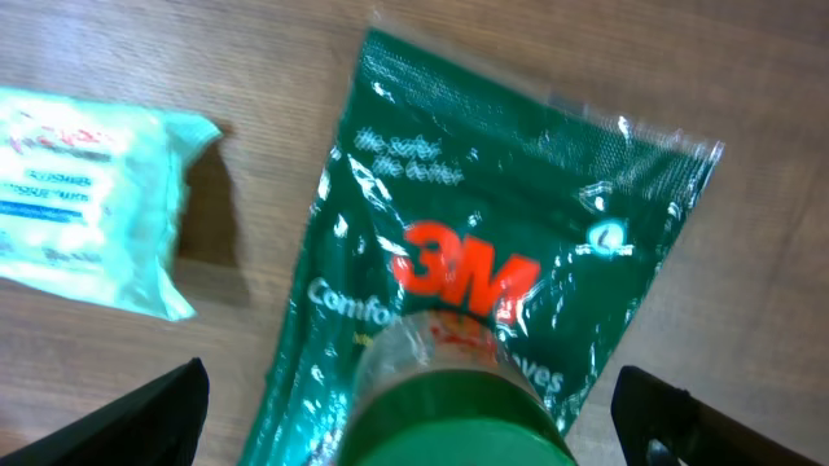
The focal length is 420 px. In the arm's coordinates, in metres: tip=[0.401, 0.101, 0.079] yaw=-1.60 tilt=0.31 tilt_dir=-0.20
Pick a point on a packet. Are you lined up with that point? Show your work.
Packet: at (99, 157)
Where the gripper would land: (400, 294)
Gap right in the image ≈ -0.109 m
Gap up in the image ≈ 0.054 m
Image right, in the arm's axes = (cos(yaw), sin(yaw)) = (cos(-1.60), sin(-1.60)) = (-0.029, -1.000)
Image up, in the arm's axes = (-sin(yaw), cos(yaw)) = (1.000, -0.029)
Move = gap right * image right + gap up * image up = -0.109 * (-0.029, -1.000) + 0.054 * (1.000, -0.029) = (0.057, 0.107) m
Target = tip + move = (0.401, 0.101) + (0.057, 0.107) = (0.458, 0.208) m
Length of the move = sqrt(0.057^2 + 0.107^2) = 0.121 m
Lined up (within 0.02 m)? 0.121 >= 0.02, so no
